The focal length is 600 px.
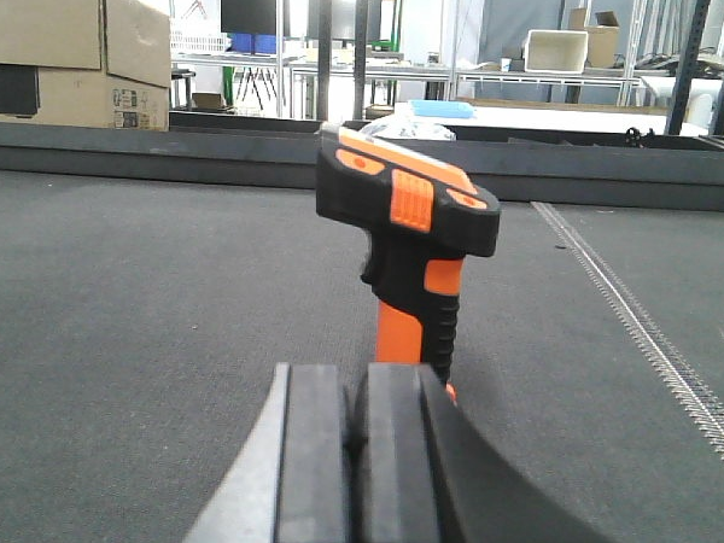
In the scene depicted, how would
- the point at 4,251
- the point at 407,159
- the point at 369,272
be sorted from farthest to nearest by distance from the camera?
the point at 4,251 > the point at 369,272 > the point at 407,159

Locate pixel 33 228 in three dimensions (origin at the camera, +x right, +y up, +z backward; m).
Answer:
(-0.398, 0.052, -0.716)

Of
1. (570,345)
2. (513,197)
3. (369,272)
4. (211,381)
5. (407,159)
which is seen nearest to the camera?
(407,159)

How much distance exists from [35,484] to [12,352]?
0.531ft

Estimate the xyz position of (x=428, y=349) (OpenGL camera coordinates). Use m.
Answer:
(0.037, -0.043, -0.333)

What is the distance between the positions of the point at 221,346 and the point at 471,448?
406mm

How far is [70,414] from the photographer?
38.5cm

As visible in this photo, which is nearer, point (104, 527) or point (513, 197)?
point (104, 527)

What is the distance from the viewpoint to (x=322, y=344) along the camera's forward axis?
0.483 metres

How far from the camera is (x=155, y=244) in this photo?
2.241 feet

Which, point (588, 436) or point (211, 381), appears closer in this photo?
point (588, 436)

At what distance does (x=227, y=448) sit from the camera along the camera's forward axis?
36.2 cm

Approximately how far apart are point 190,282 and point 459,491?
0.539m

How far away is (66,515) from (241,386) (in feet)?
0.458

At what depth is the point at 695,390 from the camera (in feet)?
1.457

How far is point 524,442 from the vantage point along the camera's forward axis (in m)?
0.380

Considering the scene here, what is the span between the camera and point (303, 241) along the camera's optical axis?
2.335 feet

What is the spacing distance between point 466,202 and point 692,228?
65.8cm

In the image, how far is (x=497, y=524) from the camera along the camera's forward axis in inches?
2.92

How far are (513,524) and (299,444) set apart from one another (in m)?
0.032

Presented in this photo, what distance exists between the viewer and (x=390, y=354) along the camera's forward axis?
0.336 metres

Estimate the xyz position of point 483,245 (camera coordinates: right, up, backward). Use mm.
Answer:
(59, 13, -292)

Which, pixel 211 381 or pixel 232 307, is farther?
pixel 232 307
